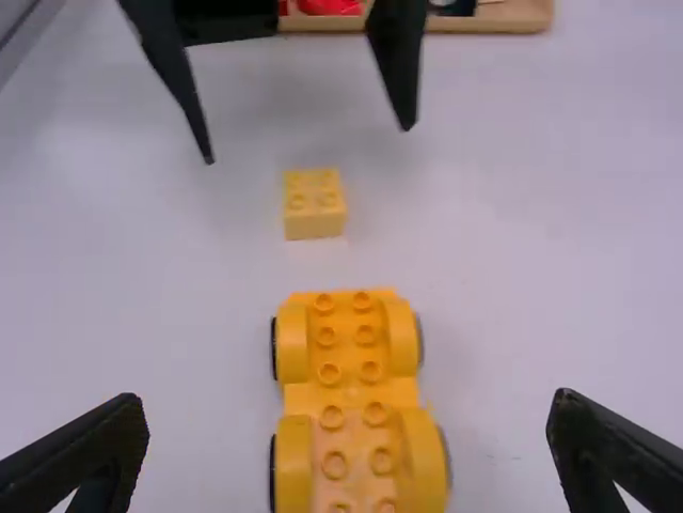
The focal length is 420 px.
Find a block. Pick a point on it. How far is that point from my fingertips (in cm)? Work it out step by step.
Where the fingertips would meet: pixel (345, 415), depth ≈ 9.5 cm
Block: pixel (314, 202), depth ≈ 22.2 cm
Forward = object depth - fingertip depth = 22.2 - 9.5 = 12.7 cm
Right of the fingertips ≈ -1.6 cm
Down from the fingertips ≈ -6.6 cm
Total distance = √(forward² + right² + down²) = √(12.7² + (-1.6)² + (-6.6)²) = 14.4 cm
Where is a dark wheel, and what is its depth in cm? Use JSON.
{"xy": [273, 360], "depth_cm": 17.3}
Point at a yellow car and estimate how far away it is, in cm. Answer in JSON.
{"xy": [356, 446], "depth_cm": 14.6}
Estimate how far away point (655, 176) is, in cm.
27.7
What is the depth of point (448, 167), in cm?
27.4
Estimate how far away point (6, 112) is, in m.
0.294
